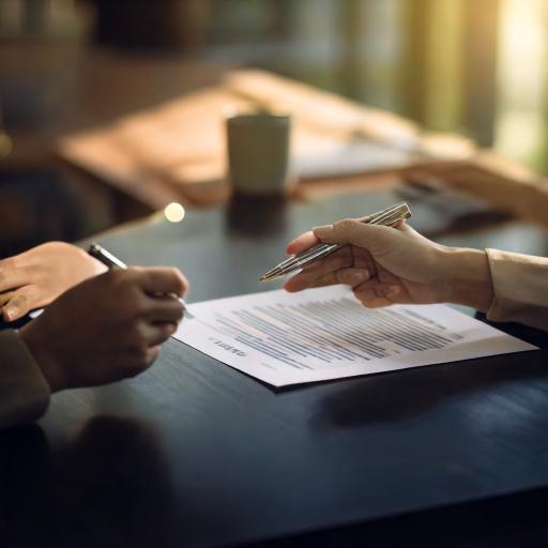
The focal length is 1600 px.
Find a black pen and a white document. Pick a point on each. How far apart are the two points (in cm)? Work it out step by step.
Black pen: at (120, 264), depth ≈ 131.9 cm
White document: at (335, 334), depth ≈ 140.3 cm
Gap across the image ≈ 19.1 cm
Depth gap = 140.3 - 131.9 = 8.4 cm
Total distance = √(gap across the image² + depth gap²) = √(19.1² + 8.4²) = 20.9 cm
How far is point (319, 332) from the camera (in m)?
1.407
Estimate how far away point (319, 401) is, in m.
1.263
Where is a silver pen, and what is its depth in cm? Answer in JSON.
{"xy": [329, 248], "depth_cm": 143.1}
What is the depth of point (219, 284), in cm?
156.8
